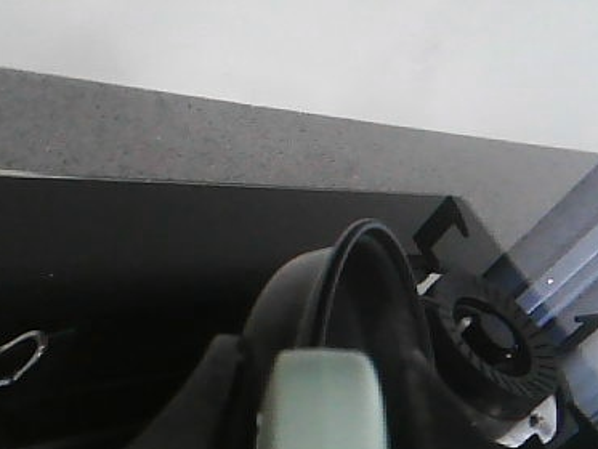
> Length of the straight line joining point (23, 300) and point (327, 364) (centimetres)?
34.5 cm or so.
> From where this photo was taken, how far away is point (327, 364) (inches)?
Estimated at 4.0 in.
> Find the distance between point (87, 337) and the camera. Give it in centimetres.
Close to 41.6 cm.
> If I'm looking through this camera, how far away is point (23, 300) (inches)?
Somewhere near 16.3 in.
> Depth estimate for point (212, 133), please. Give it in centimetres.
Roughly 63.1 cm from the viewpoint.
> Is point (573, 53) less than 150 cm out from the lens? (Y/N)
Y.
